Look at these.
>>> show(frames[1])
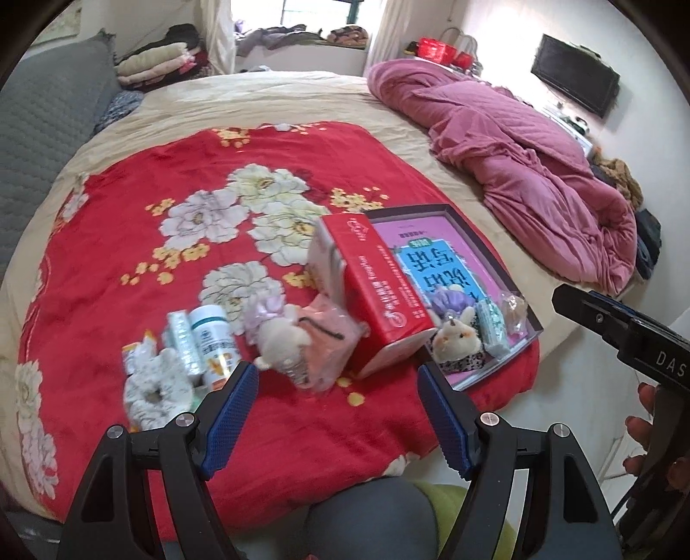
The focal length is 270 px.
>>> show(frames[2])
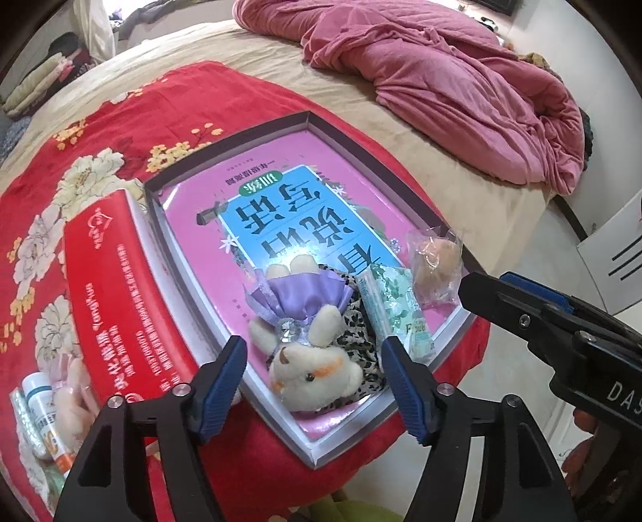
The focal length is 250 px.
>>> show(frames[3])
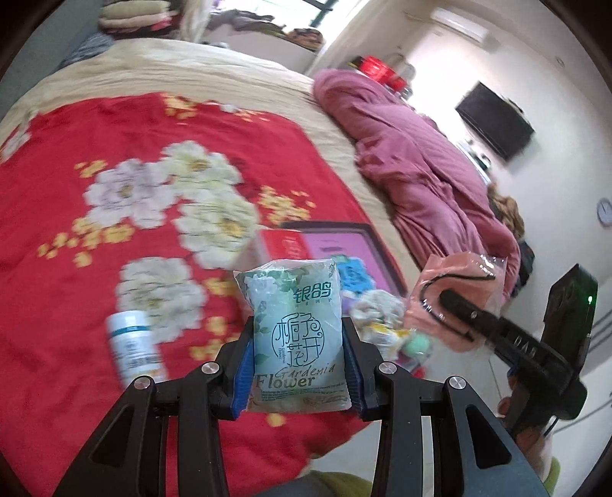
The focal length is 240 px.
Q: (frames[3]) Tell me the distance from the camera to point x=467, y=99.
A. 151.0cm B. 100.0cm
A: A
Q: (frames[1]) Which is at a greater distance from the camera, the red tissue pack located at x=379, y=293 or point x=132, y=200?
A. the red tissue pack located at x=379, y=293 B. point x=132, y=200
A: B
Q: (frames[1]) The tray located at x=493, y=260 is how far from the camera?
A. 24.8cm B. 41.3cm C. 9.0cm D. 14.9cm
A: B
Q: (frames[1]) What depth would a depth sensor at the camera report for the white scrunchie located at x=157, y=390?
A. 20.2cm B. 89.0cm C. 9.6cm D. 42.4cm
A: A
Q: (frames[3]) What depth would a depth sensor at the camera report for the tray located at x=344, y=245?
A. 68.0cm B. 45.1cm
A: B
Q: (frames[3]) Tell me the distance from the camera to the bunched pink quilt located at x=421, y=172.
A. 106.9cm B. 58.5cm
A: B
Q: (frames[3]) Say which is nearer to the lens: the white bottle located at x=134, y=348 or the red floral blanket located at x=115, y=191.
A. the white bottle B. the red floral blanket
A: A
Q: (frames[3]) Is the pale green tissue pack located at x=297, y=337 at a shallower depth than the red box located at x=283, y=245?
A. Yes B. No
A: A
